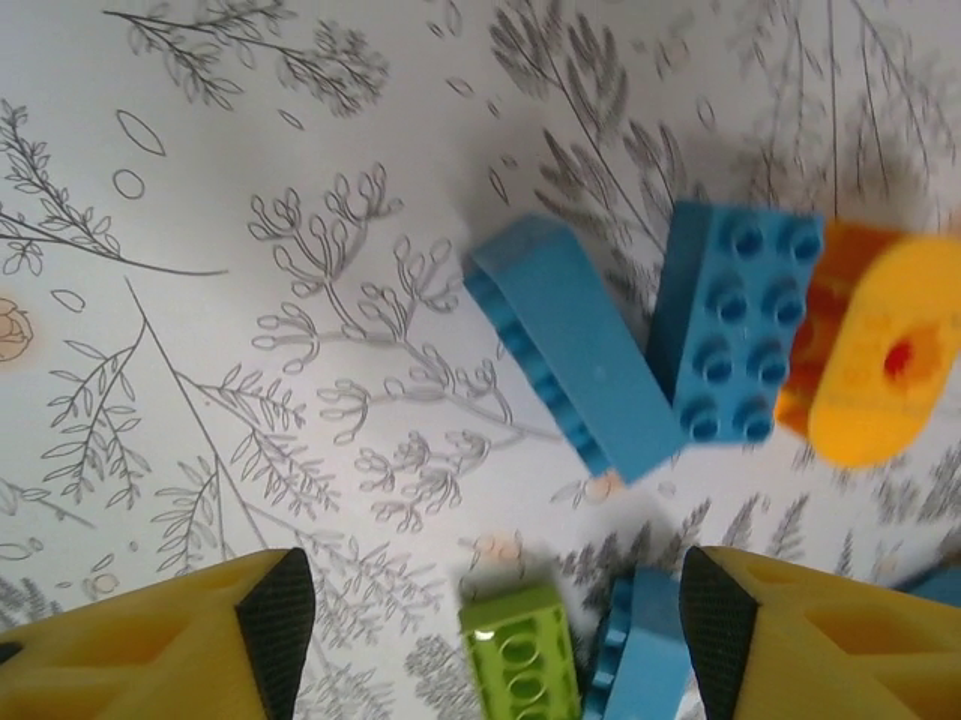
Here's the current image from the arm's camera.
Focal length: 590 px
What direction, left or right, puts the gripper in line with the studded blue brick at column 744, row 323? Reply in plain English. Answer: To line up with the studded blue brick at column 744, row 323, the gripper must shift right.
Say the move that gets the fingers lined up with the lime brick at column 518, row 659. Reply in plain English. Answer: Depth aside, aligning with the lime brick at column 518, row 659 needs a move of 0.8 cm right and 9.0 cm down.
Estimate the gripper-frame move that brings the fingertips to the long blue brick at column 572, row 366. Reply in plain English. Answer: Along the gripper's own axes, the long blue brick at column 572, row 366 is offset from the fingertips by 1.7 cm right, 1.4 cm up and 4.6 cm forward.
camera view, up or down, to get the fingers pointed at the studded blue brick at column 744, row 323
Reply in plain English. Answer: In the camera picture, the vertical way to aim at the studded blue brick at column 744, row 323 is up.
Ignoring left-right and up-down, how far ahead of the fingers along the approach axis is the studded blue brick at column 744, row 323? Reply in plain English. Answer: The gripper's remaining advance to be level with the studded blue brick at column 744, row 323 is 6.7 cm.
Teleop check — nudging the hand 3 cm forward, would it still be short of the lime brick at column 518, row 659? (Y/N) Answer: Y
